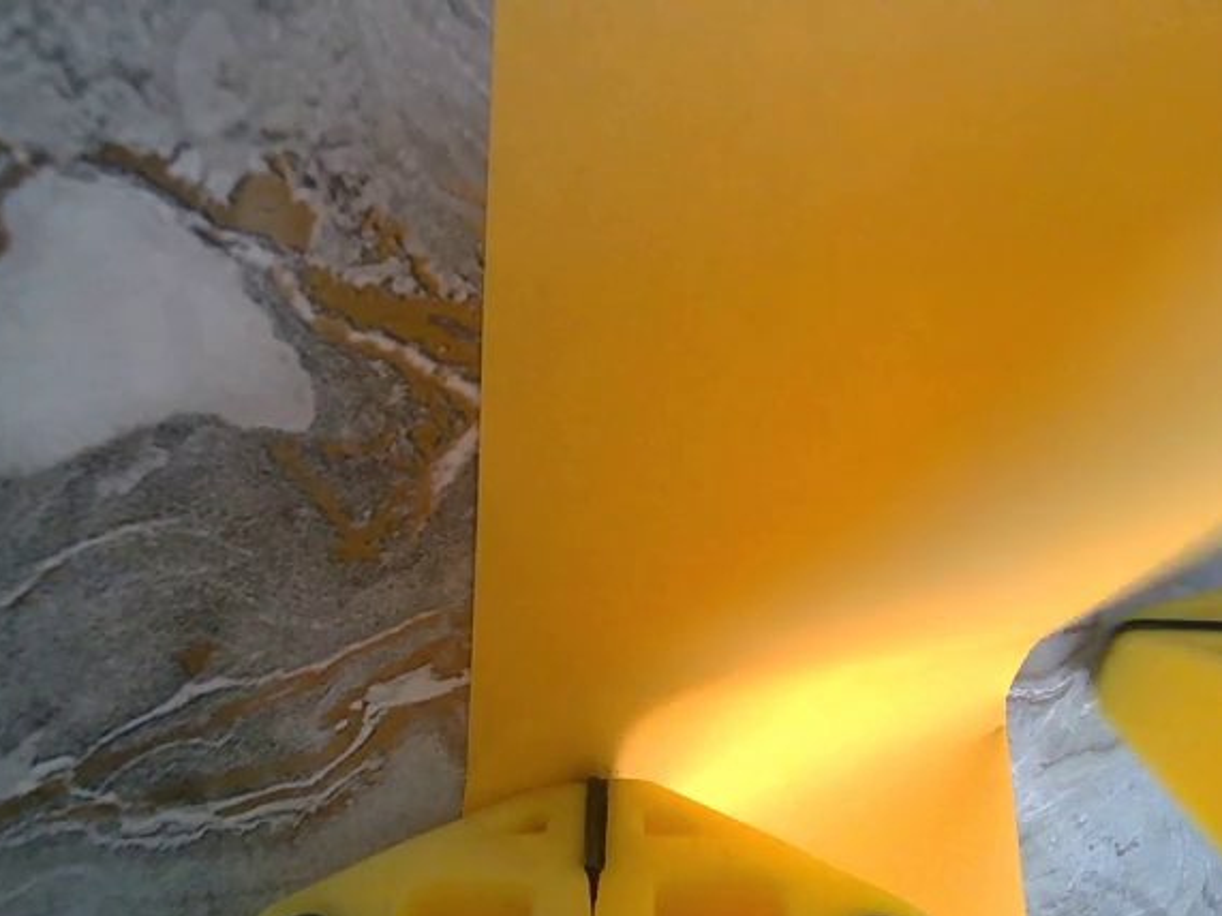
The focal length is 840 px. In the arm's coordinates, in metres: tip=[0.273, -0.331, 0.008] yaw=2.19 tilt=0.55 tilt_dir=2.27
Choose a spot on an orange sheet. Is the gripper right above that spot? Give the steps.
Orange sheet: at (869, 358)
Spot straight below the gripper: (585, 825)
Offset right in the image ≈ 0.033 m
Offset up in the image ≈ 0.049 m
Image right, in the arm's axes = (cos(yaw), sin(yaw)) = (cos(2.19), sin(2.19)) = (-0.580, 0.814)
Image up, in the arm's axes = (-sin(yaw), cos(yaw)) = (-0.814, -0.580)
Move = offset right × image right + offset up × image up = 0.033 × (-0.580, 0.814) + 0.049 × (-0.814, -0.580) = (-0.059, -0.002) m
New position = tip + move = (0.273, -0.331) + (-0.059, -0.002) = (0.214, -0.333) m
Length of the move = √((-0.059)² + (-0.002)²) = 0.059 m
Lined up (within 0.02 m)? 0.059 ≥ 0.02, so no
